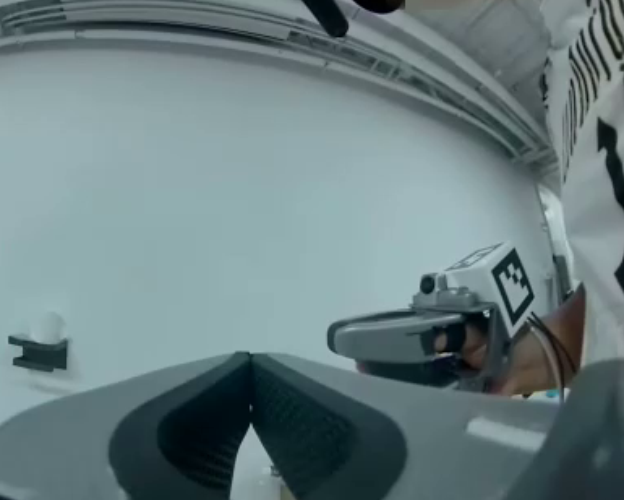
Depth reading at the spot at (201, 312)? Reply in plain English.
Looking through the camera, the spot at (201, 312) is about 76.1 centimetres away.

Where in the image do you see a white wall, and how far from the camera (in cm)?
(153, 198), 74.2 centimetres

